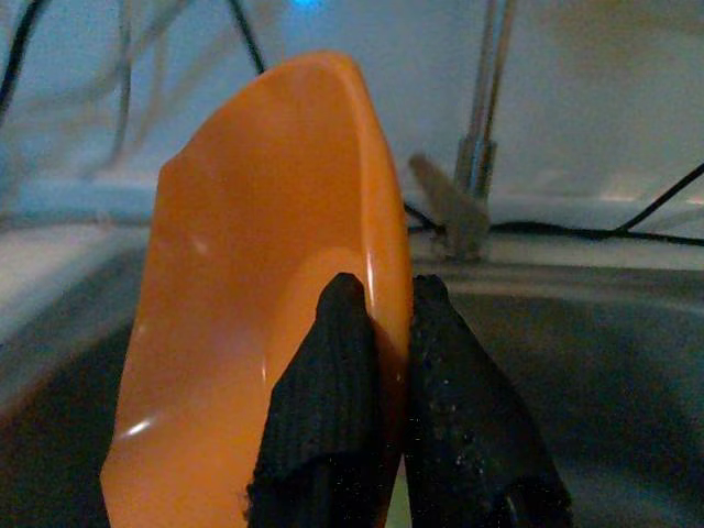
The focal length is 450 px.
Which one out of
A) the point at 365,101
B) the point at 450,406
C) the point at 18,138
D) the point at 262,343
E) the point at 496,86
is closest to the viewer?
the point at 450,406

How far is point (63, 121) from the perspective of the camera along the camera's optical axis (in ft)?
1.125

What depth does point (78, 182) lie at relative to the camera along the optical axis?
36.4cm

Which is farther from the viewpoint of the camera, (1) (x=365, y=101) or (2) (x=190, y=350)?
(2) (x=190, y=350)

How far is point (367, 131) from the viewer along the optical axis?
0.326ft

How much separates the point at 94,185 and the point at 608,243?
16.82 inches

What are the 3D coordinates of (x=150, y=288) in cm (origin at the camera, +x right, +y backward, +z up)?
(-10.8, -23.9, -1.6)

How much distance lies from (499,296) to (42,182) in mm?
374

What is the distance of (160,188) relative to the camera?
0.234 meters

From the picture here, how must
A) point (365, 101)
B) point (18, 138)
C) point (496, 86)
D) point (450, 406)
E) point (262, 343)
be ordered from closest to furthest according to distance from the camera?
point (450, 406) < point (365, 101) < point (262, 343) < point (496, 86) < point (18, 138)

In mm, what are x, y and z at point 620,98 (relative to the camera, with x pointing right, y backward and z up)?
(210, -335, 124)

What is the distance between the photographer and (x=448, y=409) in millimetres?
60

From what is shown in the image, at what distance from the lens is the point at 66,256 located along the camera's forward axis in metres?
0.309

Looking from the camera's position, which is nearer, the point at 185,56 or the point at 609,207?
the point at 185,56

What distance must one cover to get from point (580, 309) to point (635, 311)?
0.118 feet

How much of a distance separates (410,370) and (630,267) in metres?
0.317

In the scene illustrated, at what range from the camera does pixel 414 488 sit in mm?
65

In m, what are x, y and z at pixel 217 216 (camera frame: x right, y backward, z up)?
(-0.067, -0.222, 0.022)

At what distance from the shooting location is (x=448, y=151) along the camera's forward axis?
0.349 m

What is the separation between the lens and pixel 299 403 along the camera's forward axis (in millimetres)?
61

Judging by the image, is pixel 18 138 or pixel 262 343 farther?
pixel 18 138

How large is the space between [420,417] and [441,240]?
0.923 feet

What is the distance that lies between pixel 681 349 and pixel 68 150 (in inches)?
19.00
